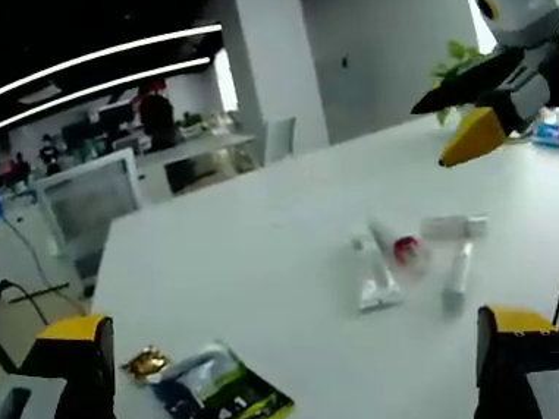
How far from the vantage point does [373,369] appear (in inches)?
11.33

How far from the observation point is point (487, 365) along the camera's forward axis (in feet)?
0.24

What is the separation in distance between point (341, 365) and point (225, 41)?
348.5 cm

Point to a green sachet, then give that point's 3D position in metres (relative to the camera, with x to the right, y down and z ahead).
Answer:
[219,402], at (-0.067, 0.211, 0.287)

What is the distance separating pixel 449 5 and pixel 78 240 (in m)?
3.19

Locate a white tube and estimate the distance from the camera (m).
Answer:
(377, 270), 0.450 m

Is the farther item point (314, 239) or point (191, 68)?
point (191, 68)

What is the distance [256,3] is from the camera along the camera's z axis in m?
2.63

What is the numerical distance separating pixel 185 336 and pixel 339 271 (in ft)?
0.83

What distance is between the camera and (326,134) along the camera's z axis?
329.1 cm

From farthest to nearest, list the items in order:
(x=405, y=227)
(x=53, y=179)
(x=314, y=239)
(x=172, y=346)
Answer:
(x=53, y=179), (x=314, y=239), (x=405, y=227), (x=172, y=346)

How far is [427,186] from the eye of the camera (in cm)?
69.7

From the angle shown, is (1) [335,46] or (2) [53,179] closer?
(2) [53,179]

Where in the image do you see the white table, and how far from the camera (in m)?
[263,261], 0.568 m

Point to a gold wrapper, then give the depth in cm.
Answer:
(143,366), 35.2 cm

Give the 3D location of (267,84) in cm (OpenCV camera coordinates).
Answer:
(-12.5, -122.5, 288.3)

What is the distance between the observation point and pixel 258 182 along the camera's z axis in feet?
3.60

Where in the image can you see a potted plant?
[457, 63]

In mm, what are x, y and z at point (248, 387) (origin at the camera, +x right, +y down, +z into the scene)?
(-36, 197, 302)

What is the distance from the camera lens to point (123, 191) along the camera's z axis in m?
1.16

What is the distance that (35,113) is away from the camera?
172.31 inches

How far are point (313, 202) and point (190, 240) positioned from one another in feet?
1.05
